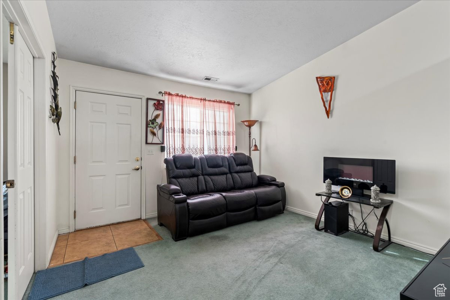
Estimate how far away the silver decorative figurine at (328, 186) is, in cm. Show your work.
Opposite edges: (328, 178), (328, 193)
Physical size ~ 22.4 cm
Size in the image = 193 - 178 = 15 px
Focal length ~ 210 px
Distance from the camera = focal length * physical size / size in the image = 210 * 22.4 / 15 = 313.6 cm
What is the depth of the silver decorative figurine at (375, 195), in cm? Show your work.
Opposite edges: (375, 184), (376, 203)
Physical size ~ 22.7 cm
Size in the image = sqrt((376 - 375)**2 + (203 - 184)**2) = 19 px
Distance from the camera = focal length * physical size / size in the image = 210 * 22.7 / 19 = 250.9 cm
